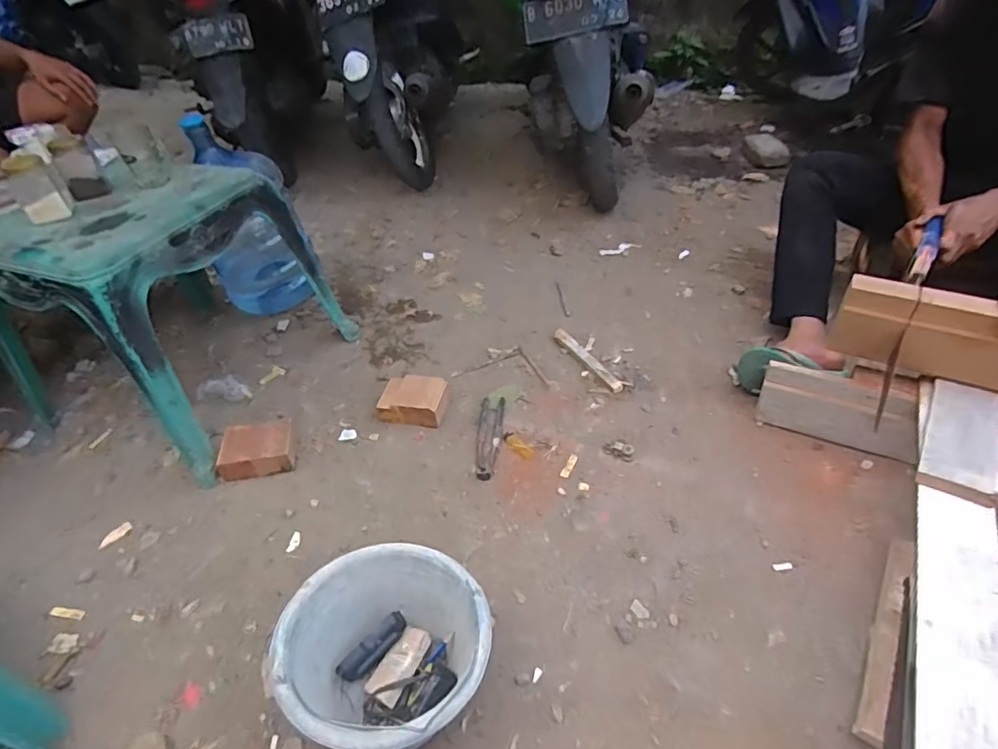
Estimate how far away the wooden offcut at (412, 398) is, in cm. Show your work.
Endpoints: (377, 402), (447, 402)
Physical size ≈ 15.2 cm
Size in pixels = 447 − 377 = 70 px
Focal length ≈ 570 px
Distance from the camera = focal length × physical size ÷ size in pixels = 570 × 15.2 ÷ 70 = 123.8 cm
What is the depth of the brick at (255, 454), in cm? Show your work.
Endpoints: (216, 457), (295, 457)
Physical size ≈ 15.9 cm
Size in pixels = 295 − 216 = 79 px
Distance from the camera = focal length × physical size ÷ size in pixels = 570 × 15.9 ÷ 79 = 114.7 cm
